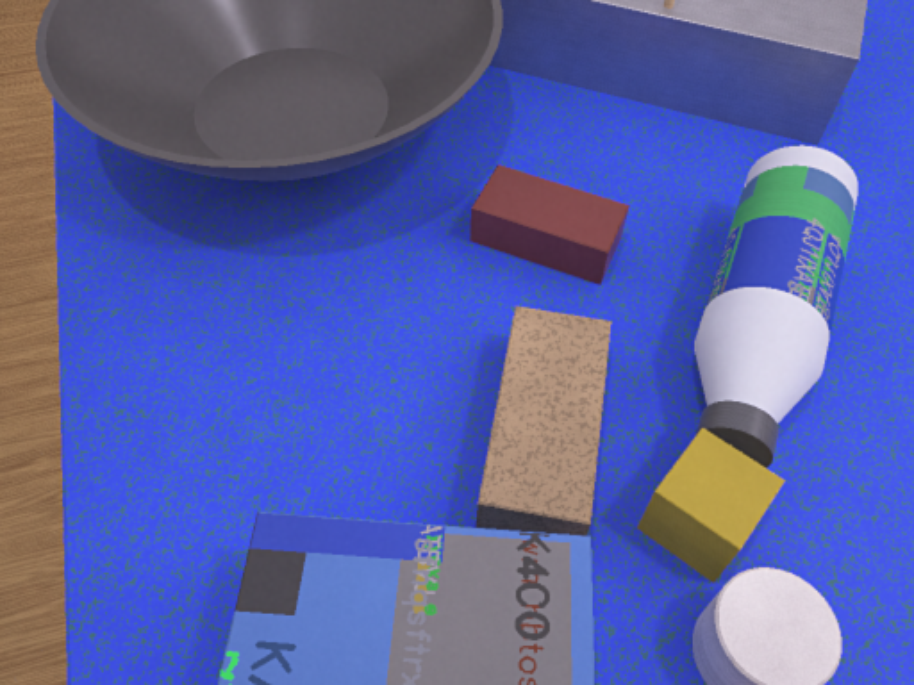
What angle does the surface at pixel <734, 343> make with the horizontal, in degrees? About 41°
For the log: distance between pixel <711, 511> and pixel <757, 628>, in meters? About 0.04 m
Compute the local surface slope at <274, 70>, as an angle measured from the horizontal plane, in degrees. About 0°
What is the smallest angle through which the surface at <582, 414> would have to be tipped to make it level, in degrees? About 0°
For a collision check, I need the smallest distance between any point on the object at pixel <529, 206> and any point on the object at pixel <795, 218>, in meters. About 0.05 m
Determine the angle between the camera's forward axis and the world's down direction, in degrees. About 36°
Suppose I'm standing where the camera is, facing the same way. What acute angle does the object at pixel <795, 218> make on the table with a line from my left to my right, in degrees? About 67°
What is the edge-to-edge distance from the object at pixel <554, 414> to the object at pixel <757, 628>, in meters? About 0.05 m
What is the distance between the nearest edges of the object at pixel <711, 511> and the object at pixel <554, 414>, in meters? About 0.02 m
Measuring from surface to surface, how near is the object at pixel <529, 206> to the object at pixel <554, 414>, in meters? About 0.04 m
